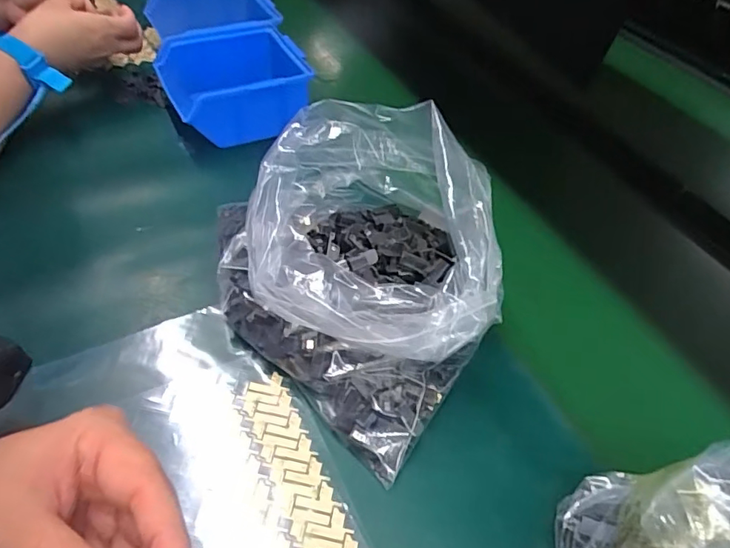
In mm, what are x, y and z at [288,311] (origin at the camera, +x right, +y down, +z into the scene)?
(-48, 23, 334)

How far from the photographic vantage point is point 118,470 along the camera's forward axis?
0.624 ft

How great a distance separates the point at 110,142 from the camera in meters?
0.525

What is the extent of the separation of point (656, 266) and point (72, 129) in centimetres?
60.8

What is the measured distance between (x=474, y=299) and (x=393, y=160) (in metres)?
0.148

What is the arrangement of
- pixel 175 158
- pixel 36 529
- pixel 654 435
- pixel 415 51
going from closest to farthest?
pixel 36 529, pixel 654 435, pixel 175 158, pixel 415 51

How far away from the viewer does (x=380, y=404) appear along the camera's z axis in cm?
33.3

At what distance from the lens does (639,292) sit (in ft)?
1.806

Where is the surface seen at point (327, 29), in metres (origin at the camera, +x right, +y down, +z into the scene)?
(-0.064, -0.419, 0.910)

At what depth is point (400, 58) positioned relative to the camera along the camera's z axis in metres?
0.876

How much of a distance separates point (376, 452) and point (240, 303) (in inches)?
5.44

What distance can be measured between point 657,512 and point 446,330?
0.453ft

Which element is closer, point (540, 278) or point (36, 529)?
point (36, 529)

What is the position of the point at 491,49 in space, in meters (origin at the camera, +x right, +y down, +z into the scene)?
(0.190, -0.337, 0.800)

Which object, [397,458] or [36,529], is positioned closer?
[36,529]

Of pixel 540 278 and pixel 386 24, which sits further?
pixel 386 24

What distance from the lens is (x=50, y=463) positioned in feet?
0.630

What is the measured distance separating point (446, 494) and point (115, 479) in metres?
0.204

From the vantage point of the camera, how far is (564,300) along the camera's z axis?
18.16 inches

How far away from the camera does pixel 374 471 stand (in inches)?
12.94

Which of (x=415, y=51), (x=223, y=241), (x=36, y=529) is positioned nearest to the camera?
(x=36, y=529)

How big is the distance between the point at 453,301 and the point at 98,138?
0.405m

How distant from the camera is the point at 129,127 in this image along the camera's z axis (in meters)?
0.547
